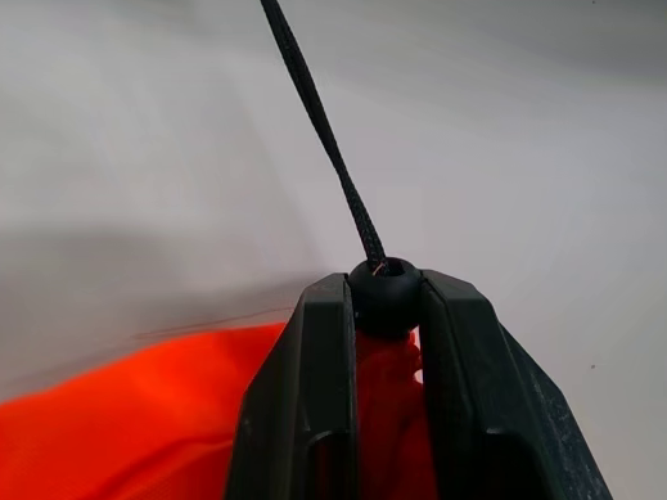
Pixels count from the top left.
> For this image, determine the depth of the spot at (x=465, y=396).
Depth: 64 mm.
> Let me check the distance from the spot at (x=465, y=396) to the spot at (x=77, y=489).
Approximately 67 mm.
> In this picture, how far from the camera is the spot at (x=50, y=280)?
I'd say 106 mm.
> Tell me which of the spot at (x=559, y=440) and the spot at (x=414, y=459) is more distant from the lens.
The spot at (x=414, y=459), I'd say.
